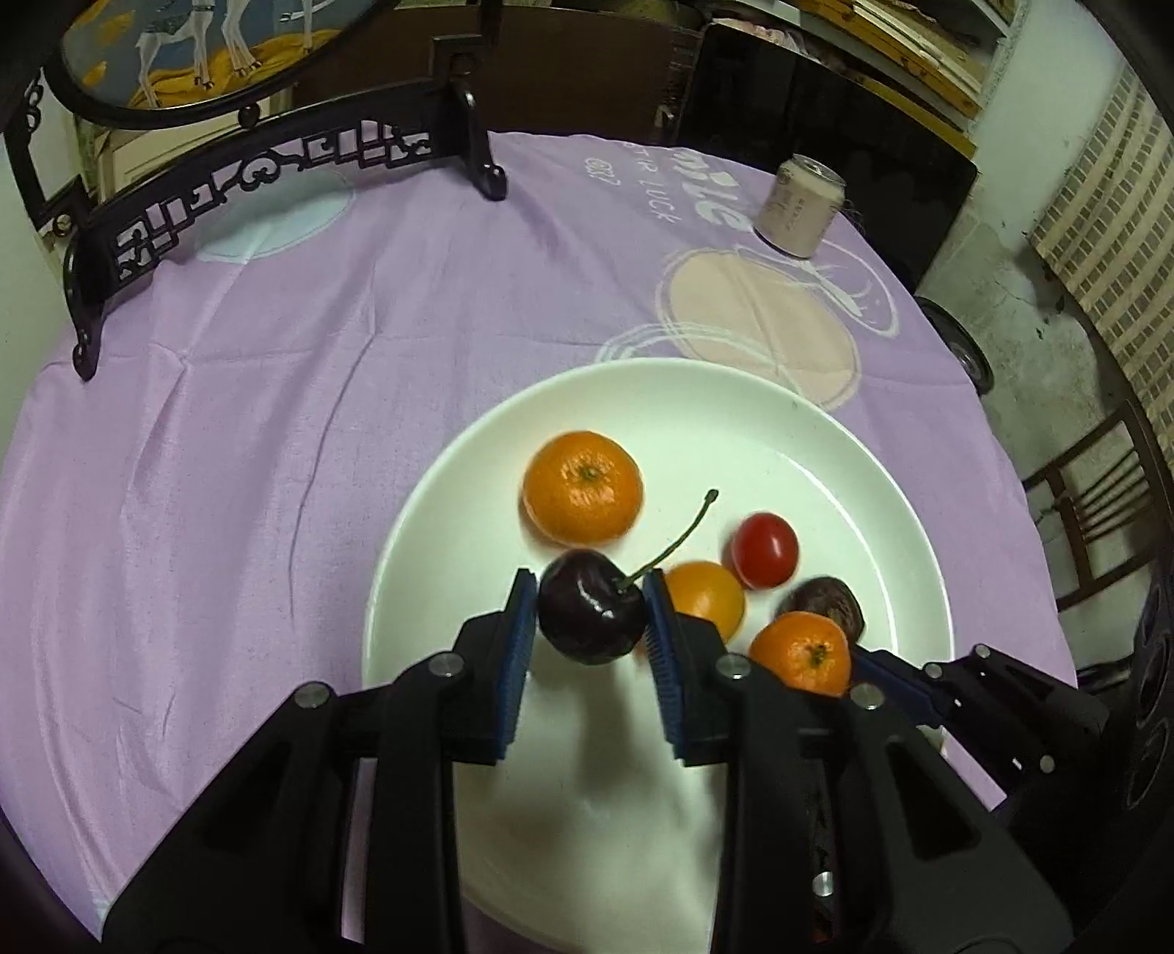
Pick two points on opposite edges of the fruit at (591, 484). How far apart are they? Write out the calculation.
True size: about 4.4 cm
Edges: (525, 507), (639, 469)
Size in pixels = sqrt((639 - 525)^2 + (507 - 469)^2) = 120 px
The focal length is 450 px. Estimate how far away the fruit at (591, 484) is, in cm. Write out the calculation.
Distance from the camera = focal length * true size / size in pixels = 450 * 4.4 / 120 = 16.5 cm
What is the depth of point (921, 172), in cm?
83.3
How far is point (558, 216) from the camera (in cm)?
31.3
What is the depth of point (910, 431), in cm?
26.4
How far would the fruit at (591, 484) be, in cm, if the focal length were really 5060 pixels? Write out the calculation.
Distance from the camera = focal length * true size / size in pixels = 5060 * 4.4 / 120 = 185.5 cm
